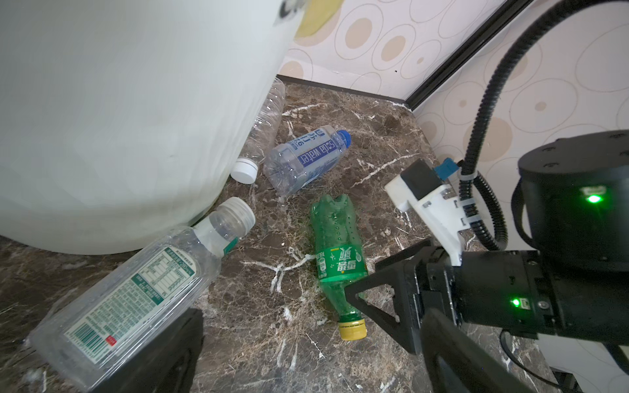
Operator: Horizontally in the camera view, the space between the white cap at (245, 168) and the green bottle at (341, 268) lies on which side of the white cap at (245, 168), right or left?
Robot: Right
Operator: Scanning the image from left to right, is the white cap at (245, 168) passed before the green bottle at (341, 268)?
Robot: Yes
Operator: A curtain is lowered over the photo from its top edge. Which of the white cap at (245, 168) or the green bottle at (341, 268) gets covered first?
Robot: The white cap
